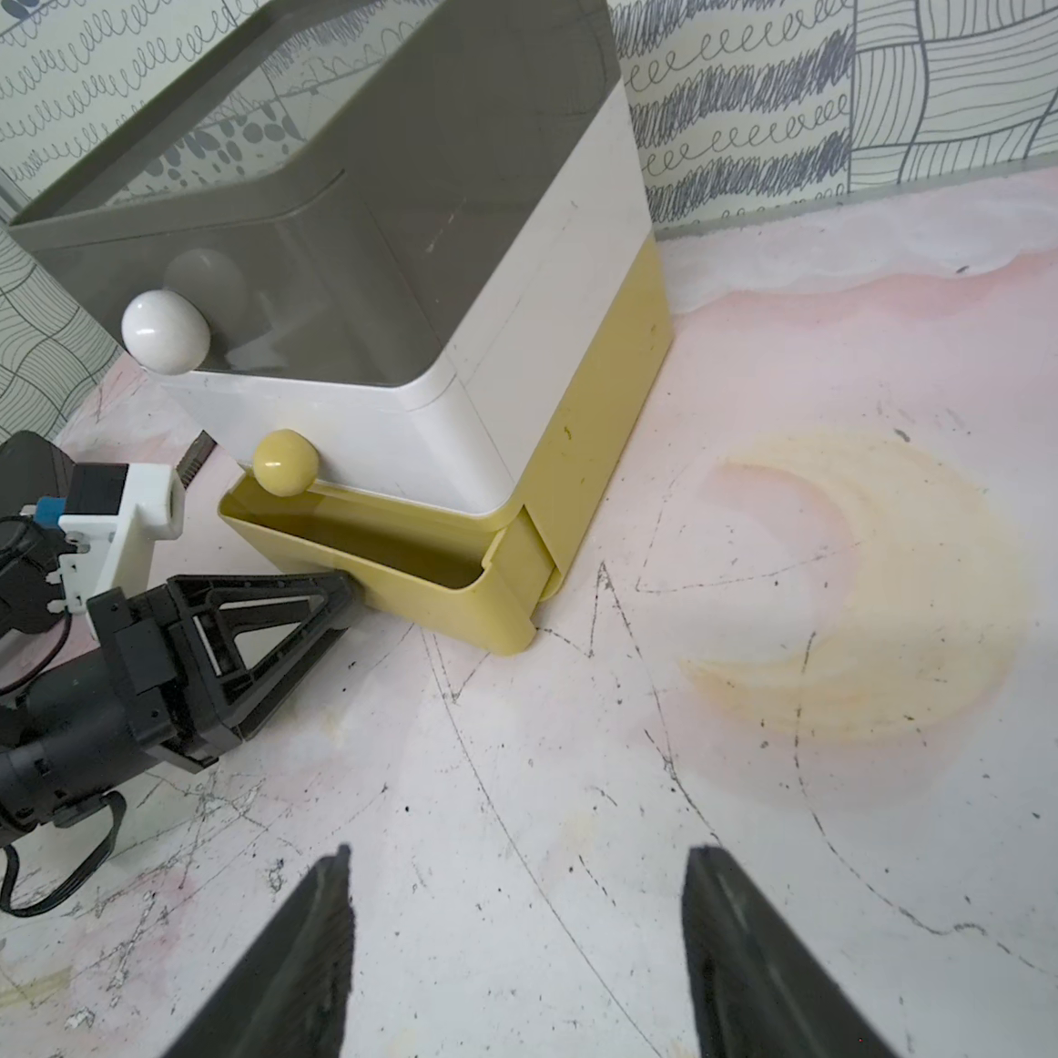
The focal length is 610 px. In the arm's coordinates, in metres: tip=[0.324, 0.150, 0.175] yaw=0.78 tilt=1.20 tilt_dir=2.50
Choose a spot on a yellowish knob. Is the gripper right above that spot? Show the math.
Yellowish knob: at (289, 464)
Going straight down, the gripper lands at: (681, 1000)
Gap right in the image ≈ -0.125 m
Gap up in the image ≈ 0.175 m
Image right, in the arm's axes = (cos(yaw), sin(yaw)) = (cos(0.78), sin(0.78)) = (0.711, 0.703)
Image up, in the arm's axes = (-sin(yaw), cos(yaw)) = (-0.703, 0.711)
Move = gap right × image right + gap up × image up = -0.125 × (0.711, 0.703) + 0.175 × (-0.703, 0.711) = (-0.212, 0.037) m
Goal = tip + move = (0.324, 0.150) + (-0.212, 0.037) = (0.112, 0.187) m
Distance to move = √((-0.212)² + 0.037²) = 0.215 m
Lined up (within 0.02 m)? 0.215 ≥ 0.02, so no
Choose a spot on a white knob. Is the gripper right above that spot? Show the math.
White knob: at (167, 335)
Going straight down, the gripper lands at: (681, 1000)
Gap right in the image ≈ -0.127 m
Gap up in the image ≈ 0.170 m
Image right, in the arm's axes = (cos(yaw), sin(yaw)) = (cos(0.78), sin(0.78)) = (0.711, 0.703)
Image up, in the arm's axes = (-sin(yaw), cos(yaw)) = (-0.703, 0.711)
Move = gap right × image right + gap up × image up = -0.127 × (0.711, 0.703) + 0.170 × (-0.703, 0.711) = (-0.210, 0.032) m
Goal = tip + move = (0.324, 0.150) + (-0.210, 0.032) = (0.114, 0.182) m
Distance to move = √((-0.210)² + 0.032²) = 0.212 m
Lined up (within 0.02 m)? 0.212 ≥ 0.02, so no
